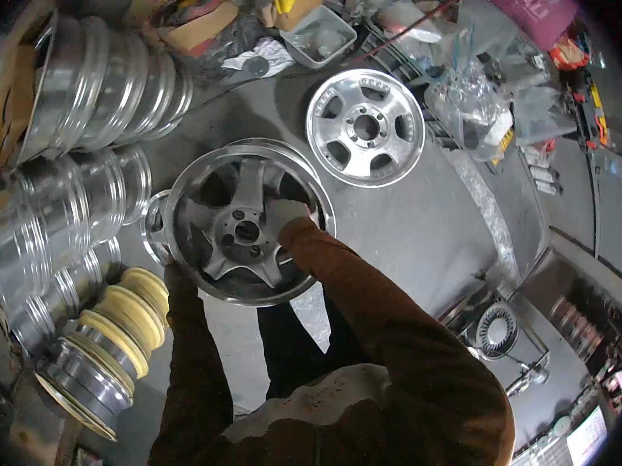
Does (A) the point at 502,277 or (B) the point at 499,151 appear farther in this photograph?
(A) the point at 502,277

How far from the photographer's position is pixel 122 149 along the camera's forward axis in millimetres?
805

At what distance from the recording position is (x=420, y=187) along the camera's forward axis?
104.5 centimetres

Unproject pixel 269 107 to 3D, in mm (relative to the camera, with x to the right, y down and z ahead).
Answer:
(-167, -528, 895)

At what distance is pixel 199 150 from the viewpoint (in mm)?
963

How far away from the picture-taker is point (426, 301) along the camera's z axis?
1.263 m

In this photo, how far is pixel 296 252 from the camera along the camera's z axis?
42.7 centimetres

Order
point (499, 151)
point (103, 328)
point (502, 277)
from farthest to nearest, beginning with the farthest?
1. point (502, 277)
2. point (499, 151)
3. point (103, 328)

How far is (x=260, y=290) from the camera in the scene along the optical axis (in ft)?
1.956

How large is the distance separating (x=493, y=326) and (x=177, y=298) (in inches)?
60.09

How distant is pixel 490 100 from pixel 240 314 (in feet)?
5.629

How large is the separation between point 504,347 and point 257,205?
1.503 metres

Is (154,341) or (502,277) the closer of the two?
(154,341)

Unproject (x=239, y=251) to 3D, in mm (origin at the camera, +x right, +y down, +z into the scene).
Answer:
(-175, 45, 563)

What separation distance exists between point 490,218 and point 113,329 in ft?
6.326

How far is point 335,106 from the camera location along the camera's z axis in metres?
0.929

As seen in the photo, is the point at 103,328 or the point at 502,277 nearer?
the point at 103,328

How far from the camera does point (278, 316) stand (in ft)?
2.413

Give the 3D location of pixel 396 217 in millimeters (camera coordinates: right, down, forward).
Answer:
(416, -77, 1102)

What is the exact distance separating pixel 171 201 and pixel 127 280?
92.1 cm

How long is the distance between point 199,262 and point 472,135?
113.0cm

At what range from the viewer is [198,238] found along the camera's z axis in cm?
61.3

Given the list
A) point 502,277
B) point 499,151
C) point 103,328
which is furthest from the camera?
point 502,277
